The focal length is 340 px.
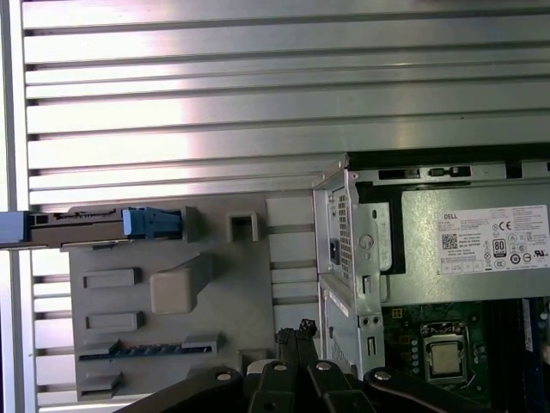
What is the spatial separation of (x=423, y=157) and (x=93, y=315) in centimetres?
35.3

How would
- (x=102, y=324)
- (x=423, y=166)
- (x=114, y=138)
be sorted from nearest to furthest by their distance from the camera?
1. (x=423, y=166)
2. (x=102, y=324)
3. (x=114, y=138)

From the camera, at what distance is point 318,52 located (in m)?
0.388

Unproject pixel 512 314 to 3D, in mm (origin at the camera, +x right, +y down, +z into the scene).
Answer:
(253, 111, 358)

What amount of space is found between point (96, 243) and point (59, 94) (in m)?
0.249

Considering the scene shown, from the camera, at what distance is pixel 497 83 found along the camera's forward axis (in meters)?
0.393

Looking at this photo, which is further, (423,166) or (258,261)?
(258,261)

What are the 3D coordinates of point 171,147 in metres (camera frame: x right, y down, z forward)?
(-0.117, -0.070, 0.381)

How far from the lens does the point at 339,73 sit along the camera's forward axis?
0.388 metres

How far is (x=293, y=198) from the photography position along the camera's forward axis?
383mm

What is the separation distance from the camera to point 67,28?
0.384 m

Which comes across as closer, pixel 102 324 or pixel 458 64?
pixel 102 324

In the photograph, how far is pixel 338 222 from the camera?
1.066 ft

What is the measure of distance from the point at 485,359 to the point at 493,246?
0.685 feet

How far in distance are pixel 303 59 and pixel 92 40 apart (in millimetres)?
242

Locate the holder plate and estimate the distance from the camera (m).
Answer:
[223,293], 0.372 m

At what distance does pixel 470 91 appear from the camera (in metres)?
0.392

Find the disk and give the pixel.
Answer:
(76, 222)

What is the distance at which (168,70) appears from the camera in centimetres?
38.3

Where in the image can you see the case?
(345, 257)
